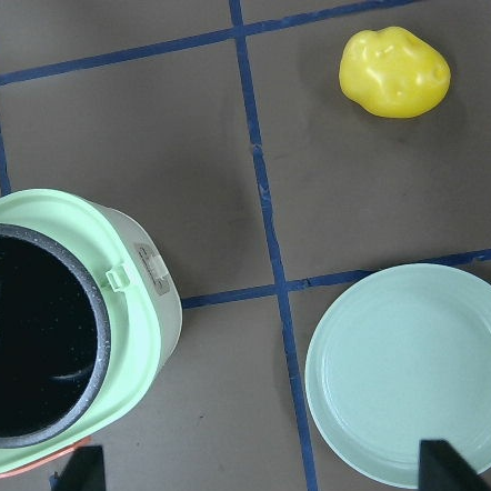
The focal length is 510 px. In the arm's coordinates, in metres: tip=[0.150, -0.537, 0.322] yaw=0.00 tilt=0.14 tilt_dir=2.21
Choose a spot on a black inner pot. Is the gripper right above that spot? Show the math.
Black inner pot: at (1, 332)
Spot straight below the gripper: (263, 333)
Gap right in the image: about -0.216 m
Gap up in the image: about 0.012 m
Image right, in the arm's axes = (cos(yaw), sin(yaw)) = (cos(0.00), sin(0.00)) = (1.000, 0.000)
Image up, in the arm's axes = (-sin(yaw), cos(yaw)) = (0.000, 1.000)
Move = gap right * image right + gap up * image up = -0.216 * (1.000, 0.000) + 0.012 * (0.000, 1.000) = (-0.216, 0.012) m
Goal = tip + move = (0.150, -0.537) + (-0.216, 0.012) = (-0.066, -0.525) m
Distance to move = sqrt((-0.216)^2 + 0.012^2) = 0.216 m
Lined up (within 0.02 m)? 0.216 >= 0.02, so no
